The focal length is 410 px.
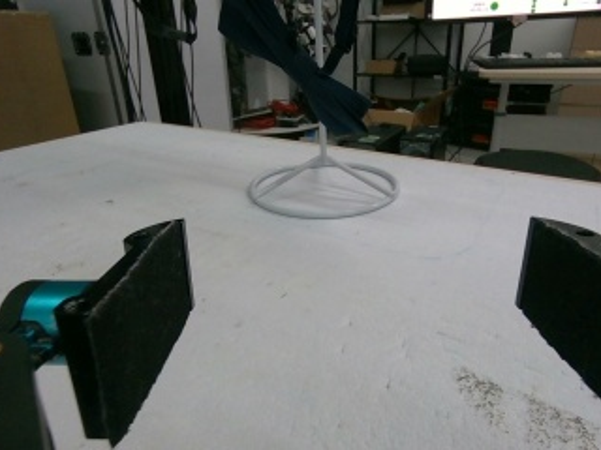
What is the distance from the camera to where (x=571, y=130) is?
158.8 cm

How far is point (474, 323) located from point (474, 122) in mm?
2729

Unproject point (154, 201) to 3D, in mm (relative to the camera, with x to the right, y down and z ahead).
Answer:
(-129, -21, 365)

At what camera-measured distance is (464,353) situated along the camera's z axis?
182 mm

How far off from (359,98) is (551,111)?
7.528 feet

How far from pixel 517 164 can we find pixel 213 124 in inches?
82.63

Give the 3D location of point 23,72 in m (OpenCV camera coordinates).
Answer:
(-1.180, -0.654, 1.760)

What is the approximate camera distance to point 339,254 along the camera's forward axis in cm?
26.8

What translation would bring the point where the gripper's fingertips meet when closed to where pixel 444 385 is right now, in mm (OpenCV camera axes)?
(47, 60, 54)

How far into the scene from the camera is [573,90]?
6.600 feet

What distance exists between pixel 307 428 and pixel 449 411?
0.055 meters

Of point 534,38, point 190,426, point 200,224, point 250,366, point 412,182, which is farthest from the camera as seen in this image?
point 534,38

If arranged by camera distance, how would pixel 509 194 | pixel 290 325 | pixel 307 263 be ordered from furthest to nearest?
pixel 509 194
pixel 307 263
pixel 290 325

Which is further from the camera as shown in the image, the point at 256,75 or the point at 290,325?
the point at 256,75

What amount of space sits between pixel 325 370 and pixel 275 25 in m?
0.197

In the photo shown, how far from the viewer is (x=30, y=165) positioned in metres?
0.490

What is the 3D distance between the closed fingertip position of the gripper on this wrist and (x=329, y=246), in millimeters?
166

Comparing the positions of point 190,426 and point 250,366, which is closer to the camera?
point 190,426

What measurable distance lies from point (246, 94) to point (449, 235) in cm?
315.5

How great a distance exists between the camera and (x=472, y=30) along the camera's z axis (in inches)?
106.37

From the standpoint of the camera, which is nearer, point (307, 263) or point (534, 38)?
point (307, 263)

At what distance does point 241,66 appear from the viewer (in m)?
3.154

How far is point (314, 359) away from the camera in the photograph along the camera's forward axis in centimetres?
18.4

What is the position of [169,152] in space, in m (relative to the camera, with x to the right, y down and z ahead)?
(-0.164, -0.091, 0.519)

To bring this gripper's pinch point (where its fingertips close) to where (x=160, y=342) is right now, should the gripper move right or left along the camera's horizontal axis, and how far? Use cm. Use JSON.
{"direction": "left", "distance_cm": 4.1}

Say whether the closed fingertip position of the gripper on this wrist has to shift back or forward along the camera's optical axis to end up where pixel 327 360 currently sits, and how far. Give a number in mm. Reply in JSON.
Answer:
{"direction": "forward", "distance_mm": 70}

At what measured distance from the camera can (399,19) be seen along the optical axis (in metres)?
2.766
